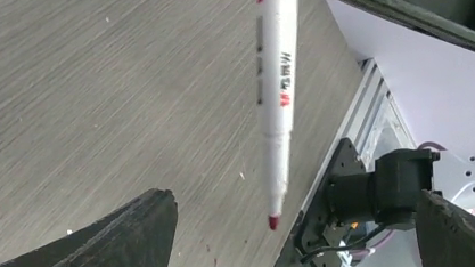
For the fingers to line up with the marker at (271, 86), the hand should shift 0.5 centimetres left.
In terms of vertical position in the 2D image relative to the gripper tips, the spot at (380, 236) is further down.
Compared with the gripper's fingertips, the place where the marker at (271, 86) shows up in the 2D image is higher.
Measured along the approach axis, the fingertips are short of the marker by 0.5 centimetres.
